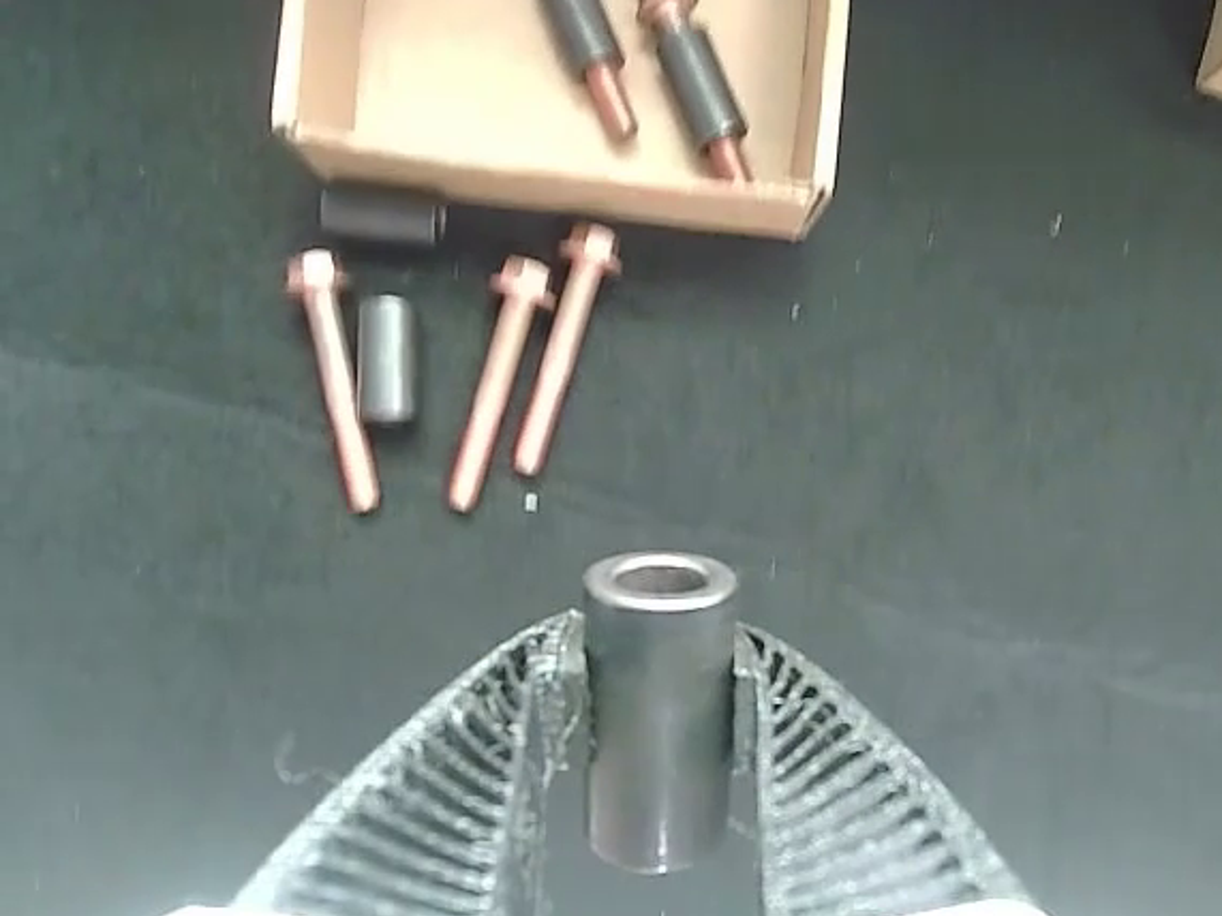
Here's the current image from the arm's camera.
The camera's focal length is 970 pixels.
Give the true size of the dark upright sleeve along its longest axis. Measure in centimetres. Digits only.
4.2

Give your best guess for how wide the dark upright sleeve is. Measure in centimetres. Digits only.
1.8

